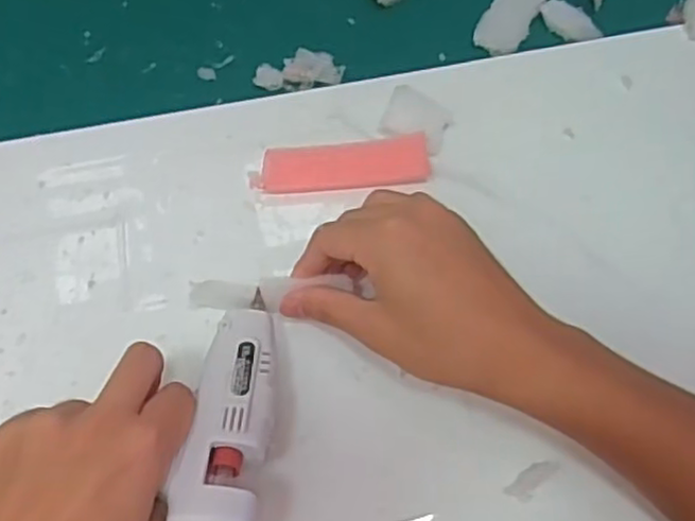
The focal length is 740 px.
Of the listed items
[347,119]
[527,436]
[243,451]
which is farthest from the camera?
[347,119]

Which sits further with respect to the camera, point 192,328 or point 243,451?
point 192,328

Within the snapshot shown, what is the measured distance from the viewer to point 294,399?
37.9 centimetres

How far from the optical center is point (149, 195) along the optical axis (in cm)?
43.7

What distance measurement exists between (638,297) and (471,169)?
11.6 centimetres

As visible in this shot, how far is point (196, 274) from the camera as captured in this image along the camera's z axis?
0.415m

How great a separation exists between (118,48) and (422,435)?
13.15 inches

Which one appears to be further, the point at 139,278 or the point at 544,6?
the point at 544,6

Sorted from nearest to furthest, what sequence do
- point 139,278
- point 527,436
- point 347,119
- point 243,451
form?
point 243,451
point 527,436
point 139,278
point 347,119

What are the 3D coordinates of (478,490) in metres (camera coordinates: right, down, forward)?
(0.062, 0.111, 0.363)

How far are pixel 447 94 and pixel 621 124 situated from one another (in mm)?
107

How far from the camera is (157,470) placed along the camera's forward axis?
29.9cm

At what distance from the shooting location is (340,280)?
38.2 centimetres

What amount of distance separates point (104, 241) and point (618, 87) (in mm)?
330

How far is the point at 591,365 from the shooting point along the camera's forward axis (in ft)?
1.050

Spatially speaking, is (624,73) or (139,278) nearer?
(139,278)

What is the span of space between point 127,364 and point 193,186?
0.472ft

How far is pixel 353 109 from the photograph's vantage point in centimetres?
46.5

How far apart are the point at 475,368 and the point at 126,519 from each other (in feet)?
0.513

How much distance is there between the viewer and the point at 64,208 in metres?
0.432

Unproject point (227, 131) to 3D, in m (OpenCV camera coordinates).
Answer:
(-0.076, -0.082, 0.457)

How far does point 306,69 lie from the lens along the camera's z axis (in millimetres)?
475

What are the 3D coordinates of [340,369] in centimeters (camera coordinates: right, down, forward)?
(-0.5, 5.7, 38.7)
